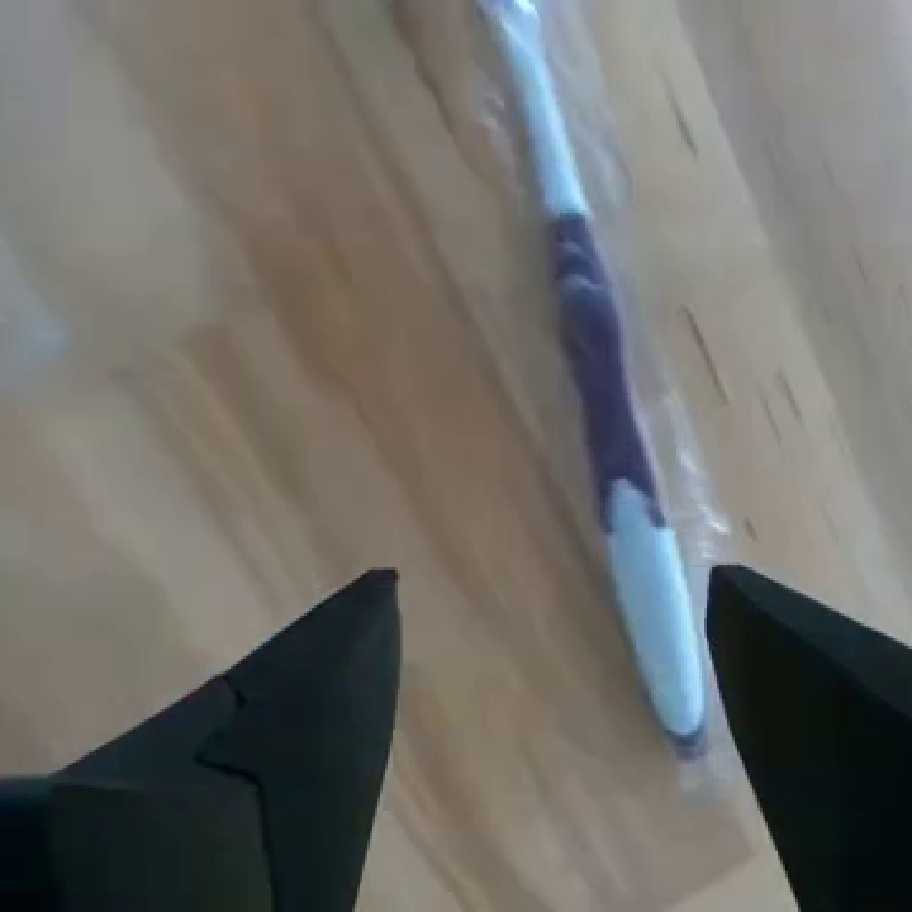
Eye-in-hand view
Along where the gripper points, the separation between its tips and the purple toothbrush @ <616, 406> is 6 centimeters.
